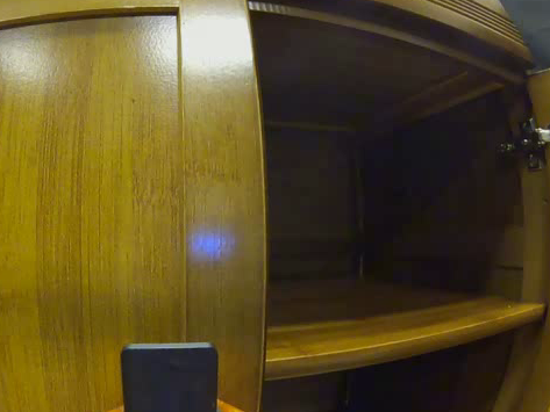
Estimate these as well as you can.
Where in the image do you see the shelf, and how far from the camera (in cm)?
(391, 327), 23.9 centimeters

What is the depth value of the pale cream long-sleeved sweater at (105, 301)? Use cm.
I can't find the pale cream long-sleeved sweater in this picture.

